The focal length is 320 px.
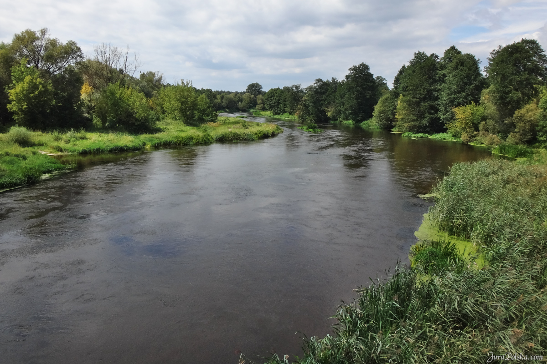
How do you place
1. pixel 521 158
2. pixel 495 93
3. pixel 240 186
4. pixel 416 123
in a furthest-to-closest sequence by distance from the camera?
pixel 416 123
pixel 495 93
pixel 521 158
pixel 240 186

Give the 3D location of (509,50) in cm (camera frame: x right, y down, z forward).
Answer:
(2294, -1283, 3086)

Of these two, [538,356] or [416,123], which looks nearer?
[538,356]

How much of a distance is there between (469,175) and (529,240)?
6.46 m

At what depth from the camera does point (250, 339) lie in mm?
6195

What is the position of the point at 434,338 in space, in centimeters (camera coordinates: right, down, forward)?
(234, 228, 461)

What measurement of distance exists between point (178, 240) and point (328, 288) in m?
5.37

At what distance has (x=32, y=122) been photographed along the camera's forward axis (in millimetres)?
30906

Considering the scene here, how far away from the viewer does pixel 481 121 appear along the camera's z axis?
117 feet

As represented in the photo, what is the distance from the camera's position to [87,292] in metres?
7.76

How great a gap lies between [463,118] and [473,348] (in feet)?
131

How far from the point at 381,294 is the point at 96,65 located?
62.6m

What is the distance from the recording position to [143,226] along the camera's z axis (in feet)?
38.8

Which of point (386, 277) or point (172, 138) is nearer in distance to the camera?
point (386, 277)

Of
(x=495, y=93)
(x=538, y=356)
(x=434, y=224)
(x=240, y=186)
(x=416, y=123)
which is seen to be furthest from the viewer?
(x=416, y=123)

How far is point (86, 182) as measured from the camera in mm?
17703

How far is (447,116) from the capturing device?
1646 inches

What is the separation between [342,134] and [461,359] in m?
46.3

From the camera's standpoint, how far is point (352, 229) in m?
11.5

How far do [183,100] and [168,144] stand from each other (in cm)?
1522

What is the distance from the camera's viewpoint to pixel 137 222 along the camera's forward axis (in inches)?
480

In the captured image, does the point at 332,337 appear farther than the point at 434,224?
No

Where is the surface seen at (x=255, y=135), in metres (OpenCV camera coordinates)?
(-2.25, -5.98, 40.62)
